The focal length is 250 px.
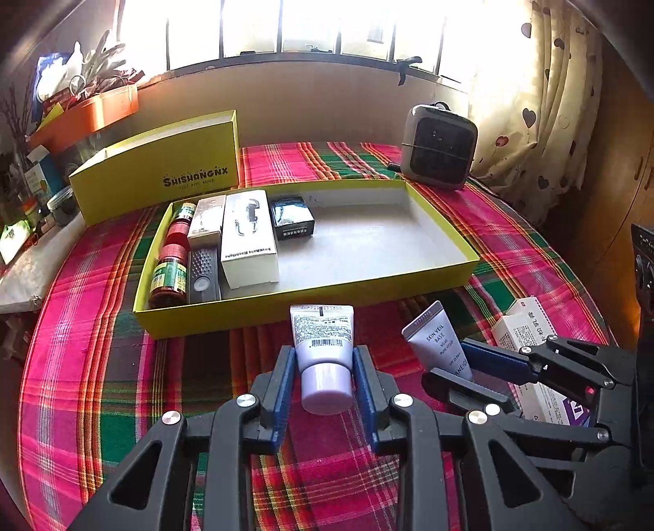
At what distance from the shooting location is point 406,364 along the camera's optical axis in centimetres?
16.1

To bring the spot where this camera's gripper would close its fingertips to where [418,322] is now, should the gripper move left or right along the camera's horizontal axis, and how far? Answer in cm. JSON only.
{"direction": "right", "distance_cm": 5.4}

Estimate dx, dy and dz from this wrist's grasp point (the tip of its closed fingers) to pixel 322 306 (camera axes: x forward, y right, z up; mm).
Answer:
(13, -1, 24)

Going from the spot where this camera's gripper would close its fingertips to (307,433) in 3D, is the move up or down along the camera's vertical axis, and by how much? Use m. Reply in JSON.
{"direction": "down", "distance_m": 0.050}

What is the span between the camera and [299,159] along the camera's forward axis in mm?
396

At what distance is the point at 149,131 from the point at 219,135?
0.675 feet

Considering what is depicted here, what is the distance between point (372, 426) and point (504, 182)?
0.803 metres

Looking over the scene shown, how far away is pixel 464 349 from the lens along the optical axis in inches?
5.38

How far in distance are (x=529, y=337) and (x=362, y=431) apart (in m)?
0.155

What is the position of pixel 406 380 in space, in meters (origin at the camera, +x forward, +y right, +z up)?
(0.153, 0.055, -0.063)

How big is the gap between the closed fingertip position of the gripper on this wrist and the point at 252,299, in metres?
0.056

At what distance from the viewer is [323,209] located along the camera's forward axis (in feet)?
0.908

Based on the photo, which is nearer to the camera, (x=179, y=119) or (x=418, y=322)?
(x=418, y=322)

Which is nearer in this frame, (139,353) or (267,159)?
(139,353)

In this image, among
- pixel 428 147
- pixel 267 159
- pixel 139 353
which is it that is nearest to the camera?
pixel 139 353

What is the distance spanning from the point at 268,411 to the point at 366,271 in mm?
162

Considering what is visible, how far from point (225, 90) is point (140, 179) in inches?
14.06

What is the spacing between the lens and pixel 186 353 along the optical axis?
154mm

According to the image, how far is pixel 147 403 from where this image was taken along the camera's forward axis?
0.125m

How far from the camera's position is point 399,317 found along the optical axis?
0.187 m

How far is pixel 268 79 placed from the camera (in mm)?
424

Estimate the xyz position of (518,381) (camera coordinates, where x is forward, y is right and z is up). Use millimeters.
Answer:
(106, 113, -55)

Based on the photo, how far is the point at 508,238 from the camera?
28.8 centimetres

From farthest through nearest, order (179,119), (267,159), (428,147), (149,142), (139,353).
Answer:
(179,119) → (267,159) → (428,147) → (149,142) → (139,353)

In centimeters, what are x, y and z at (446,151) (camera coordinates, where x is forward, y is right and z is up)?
(31.2, 18.7, 20.8)

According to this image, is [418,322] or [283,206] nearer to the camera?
[418,322]

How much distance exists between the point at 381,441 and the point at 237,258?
14.8cm
